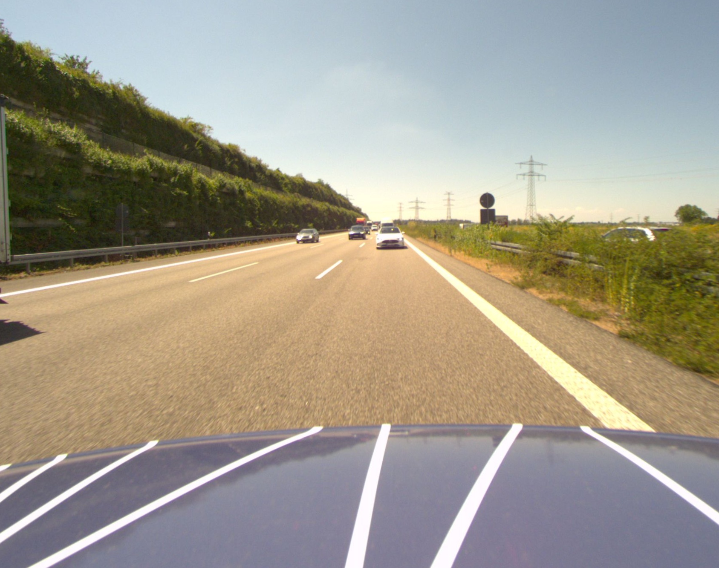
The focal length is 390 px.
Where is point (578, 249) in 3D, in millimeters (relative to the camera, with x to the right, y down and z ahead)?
(5178, -802, 8745)

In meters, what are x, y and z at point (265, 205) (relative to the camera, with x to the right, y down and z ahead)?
(-12.38, -10.69, 52.04)

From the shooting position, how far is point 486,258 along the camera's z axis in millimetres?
16694

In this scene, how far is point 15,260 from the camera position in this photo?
7581 millimetres

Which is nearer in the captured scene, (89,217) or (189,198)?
(89,217)

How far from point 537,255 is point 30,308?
12.7 m

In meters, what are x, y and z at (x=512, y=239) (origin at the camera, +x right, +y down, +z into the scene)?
(5.77, -1.65, 14.03)

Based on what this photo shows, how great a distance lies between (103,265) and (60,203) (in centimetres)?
390

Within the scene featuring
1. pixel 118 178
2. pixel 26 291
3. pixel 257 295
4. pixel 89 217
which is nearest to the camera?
pixel 257 295

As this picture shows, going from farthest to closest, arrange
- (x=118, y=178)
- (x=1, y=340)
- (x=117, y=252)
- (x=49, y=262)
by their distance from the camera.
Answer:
(x=118, y=178) > (x=117, y=252) > (x=49, y=262) > (x=1, y=340)

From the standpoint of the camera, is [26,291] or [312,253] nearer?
[26,291]

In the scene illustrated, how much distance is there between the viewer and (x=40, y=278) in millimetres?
15259

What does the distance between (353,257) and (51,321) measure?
44.1ft

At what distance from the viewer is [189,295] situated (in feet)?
33.9

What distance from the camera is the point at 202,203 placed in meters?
35.1

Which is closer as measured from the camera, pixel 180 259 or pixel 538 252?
pixel 538 252

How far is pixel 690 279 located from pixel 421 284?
19.9 feet

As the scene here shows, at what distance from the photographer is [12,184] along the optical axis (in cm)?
737

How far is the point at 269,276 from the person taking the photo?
13561mm

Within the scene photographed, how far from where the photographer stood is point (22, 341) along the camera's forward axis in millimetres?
6658

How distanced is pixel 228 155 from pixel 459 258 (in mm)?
48353

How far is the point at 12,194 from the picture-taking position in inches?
292

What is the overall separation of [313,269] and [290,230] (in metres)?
47.3
